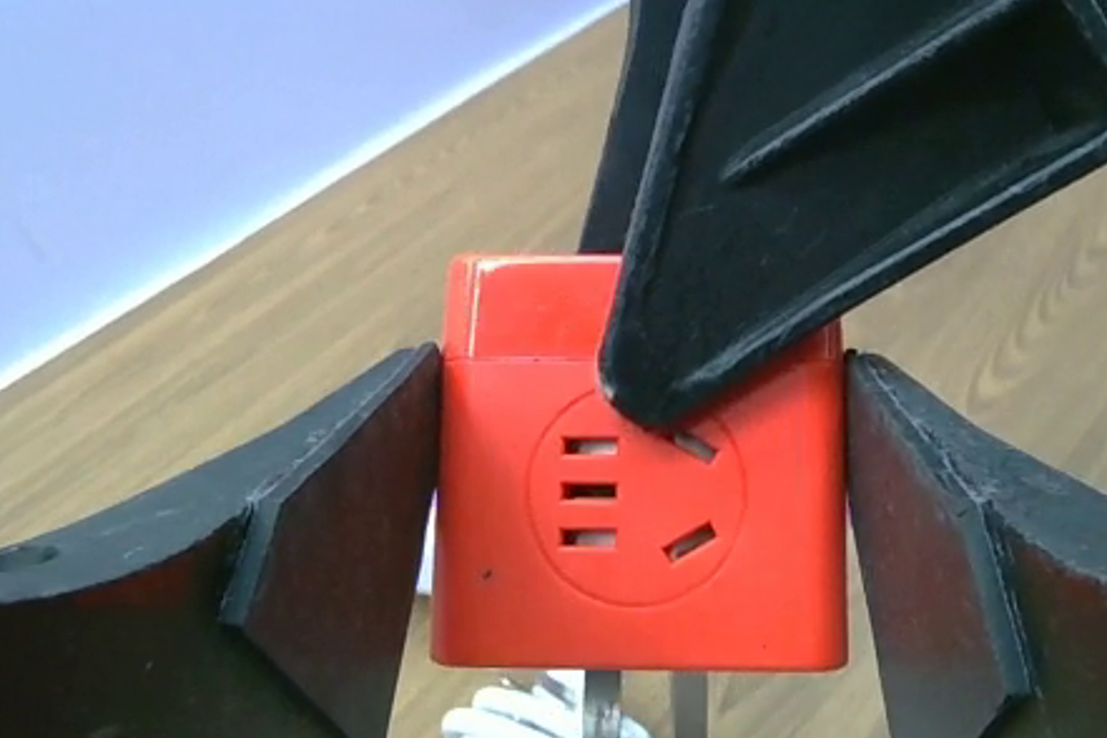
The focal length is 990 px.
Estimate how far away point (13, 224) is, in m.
0.615
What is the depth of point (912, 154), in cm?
14.0
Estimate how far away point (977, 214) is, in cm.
13.7
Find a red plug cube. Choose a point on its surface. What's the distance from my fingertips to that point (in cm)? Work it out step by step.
Where the fingertips would meet: at (643, 370), depth ≈ 14.9 cm
Red plug cube: at (606, 543), depth ≈ 13.9 cm
Ahead = object depth − fingertip depth = 13.9 − 14.9 = -1.0 cm
Right of the fingertips ≈ -0.5 cm
Down from the fingertips ≈ 2.3 cm
Distance = √(ahead² + right² + down²) = √((-1.0)² + (-0.5)² + 2.3²) = 2.6 cm
